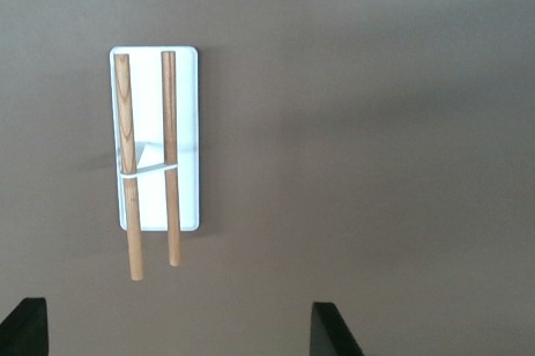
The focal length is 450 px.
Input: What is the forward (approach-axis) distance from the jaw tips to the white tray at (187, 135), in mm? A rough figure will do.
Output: 407 mm
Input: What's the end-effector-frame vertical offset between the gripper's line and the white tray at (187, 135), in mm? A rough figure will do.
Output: 54 mm up
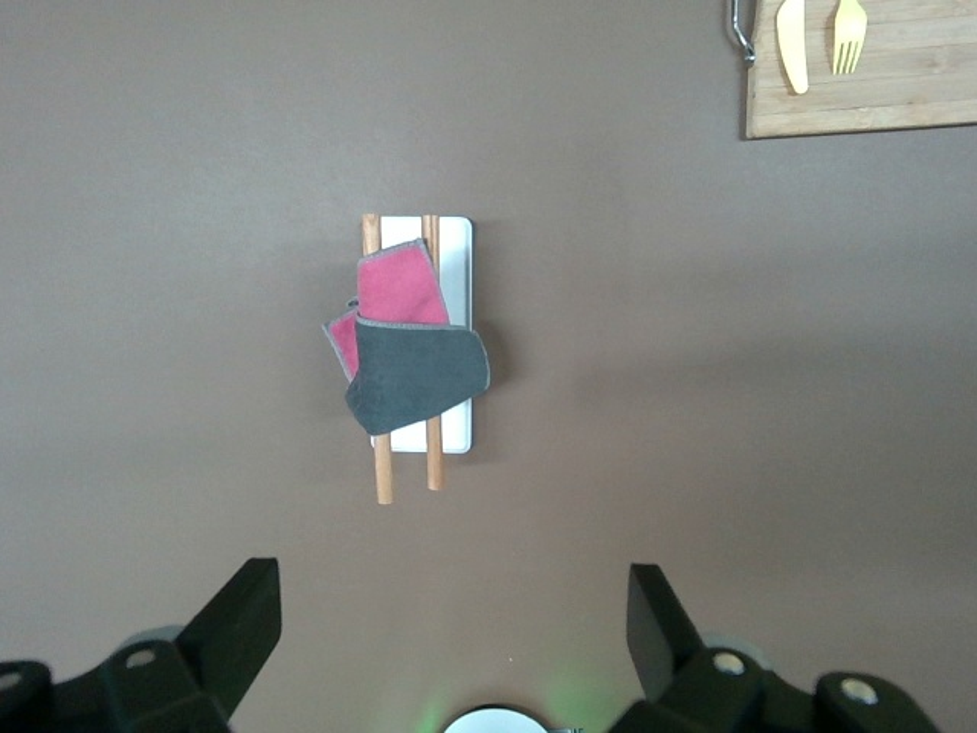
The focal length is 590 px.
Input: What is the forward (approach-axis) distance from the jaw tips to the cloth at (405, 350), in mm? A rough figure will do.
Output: 319 mm
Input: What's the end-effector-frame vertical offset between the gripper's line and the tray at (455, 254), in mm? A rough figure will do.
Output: 141 mm up
